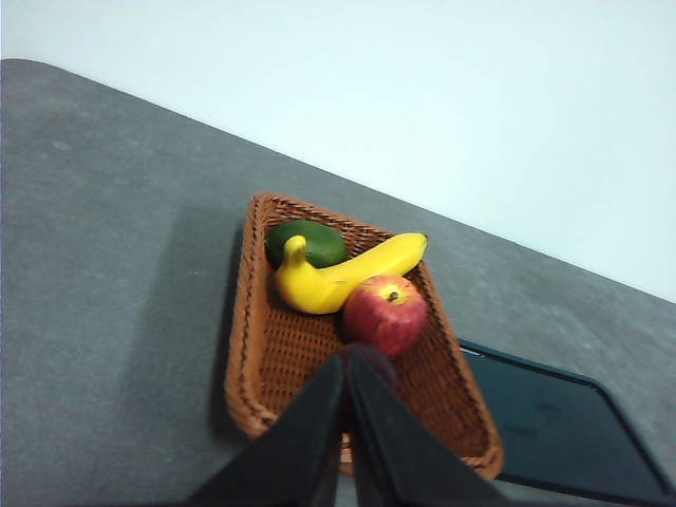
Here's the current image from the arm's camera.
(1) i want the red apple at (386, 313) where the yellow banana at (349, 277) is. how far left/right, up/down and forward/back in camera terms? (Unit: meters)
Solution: 0.030 m left / 0.027 m up / 0.051 m forward
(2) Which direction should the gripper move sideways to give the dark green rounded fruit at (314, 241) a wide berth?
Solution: Right
